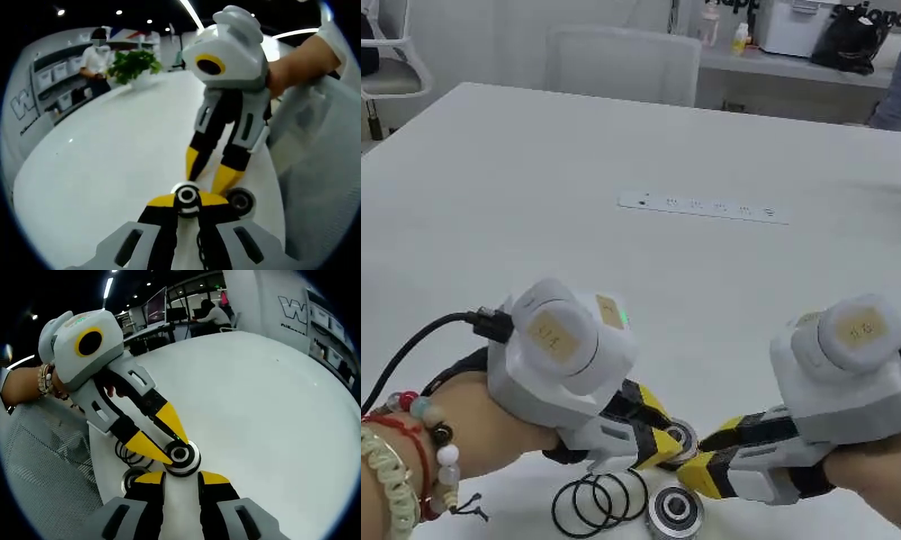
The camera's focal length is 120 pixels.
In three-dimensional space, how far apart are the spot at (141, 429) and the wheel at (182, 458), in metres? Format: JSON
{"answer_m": 0.092}

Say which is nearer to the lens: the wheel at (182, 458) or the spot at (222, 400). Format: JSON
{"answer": "wheel at (182, 458)"}

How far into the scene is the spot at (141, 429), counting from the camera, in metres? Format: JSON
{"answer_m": 0.180}

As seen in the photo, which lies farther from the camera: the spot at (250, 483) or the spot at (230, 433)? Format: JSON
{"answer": "spot at (230, 433)"}

